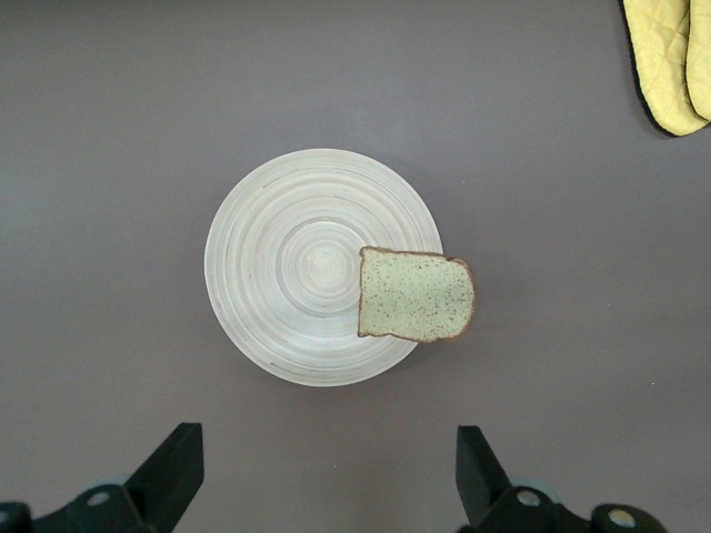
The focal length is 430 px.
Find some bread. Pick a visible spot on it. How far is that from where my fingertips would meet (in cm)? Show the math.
Where the fingertips would meet: at (331, 434), depth: about 16.4 cm
Bread: at (418, 294), depth: about 52.3 cm
Forward = object depth - fingertip depth = 52.3 - 16.4 = 35.9 cm
Right of the fingertips: about 8.2 cm
Down from the fingertips: about -3.4 cm
Straight-line distance = sqrt(forward^2 + right^2 + down^2) = sqrt(35.9^2 + 8.2^2 + (-3.4)^2) = 37.0 cm
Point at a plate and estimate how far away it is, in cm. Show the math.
Location: (290, 230)
Edge pixels: (287, 379), (350, 152)
Size in the image = sqrt((350 - 287)^2 + (379 - 152)^2) = 236 px
Actual size: about 30.1 cm
Distance = focal length * actual size / size in the image = 430 * 30.1 / 236 = 54.8 cm
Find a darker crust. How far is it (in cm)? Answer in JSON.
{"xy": [376, 249], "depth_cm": 54.3}
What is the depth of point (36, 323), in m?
0.59
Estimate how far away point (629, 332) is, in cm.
57.4
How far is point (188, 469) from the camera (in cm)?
13.8
